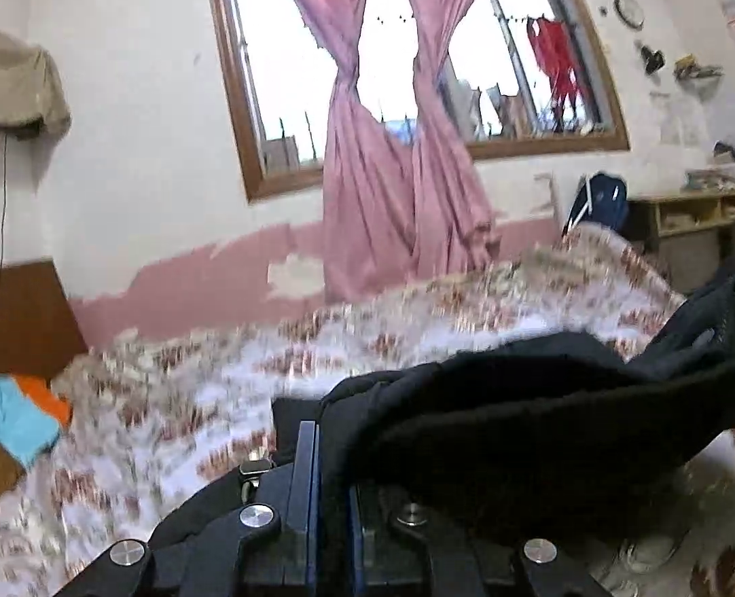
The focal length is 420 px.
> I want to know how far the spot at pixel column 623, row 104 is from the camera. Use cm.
164cm
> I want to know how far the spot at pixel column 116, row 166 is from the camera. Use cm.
144cm
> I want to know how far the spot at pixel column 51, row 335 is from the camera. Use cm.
121cm
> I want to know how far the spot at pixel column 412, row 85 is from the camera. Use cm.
154cm
